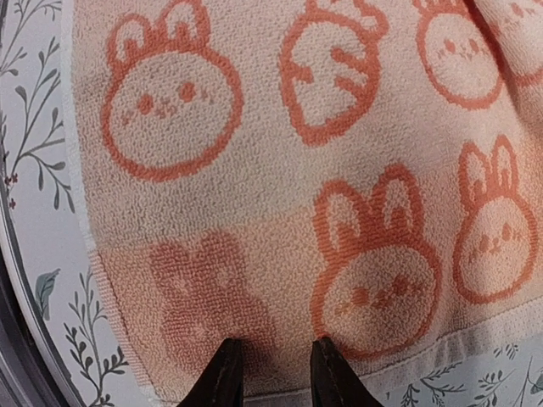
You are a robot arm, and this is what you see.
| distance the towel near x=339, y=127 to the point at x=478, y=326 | 4.1 inches |
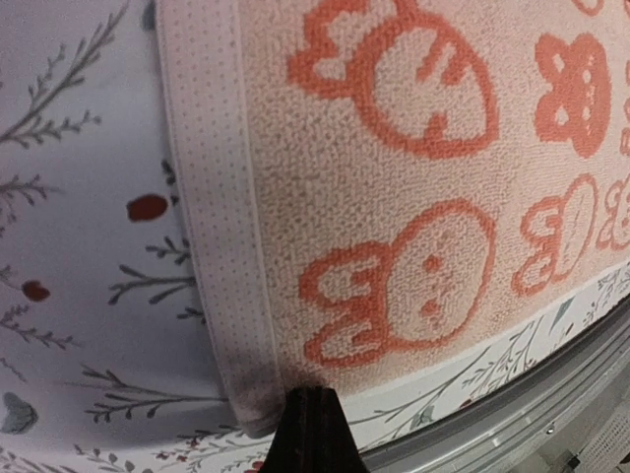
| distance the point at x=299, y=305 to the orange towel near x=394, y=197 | 1.4 inches |
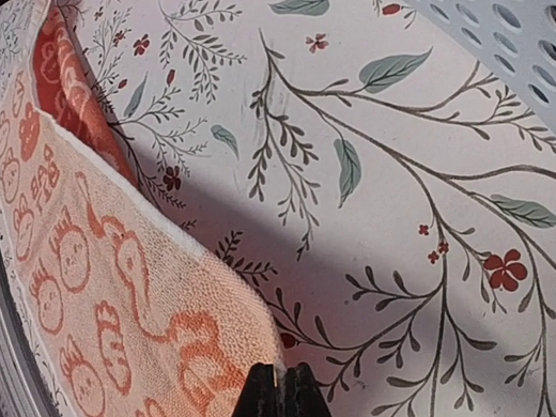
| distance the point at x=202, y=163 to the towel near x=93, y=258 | 4.2 inches |
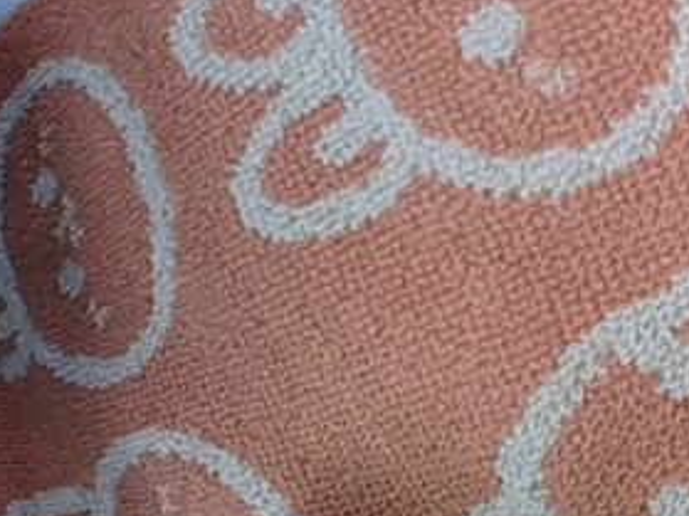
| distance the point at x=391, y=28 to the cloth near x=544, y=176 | 1.0 inches |
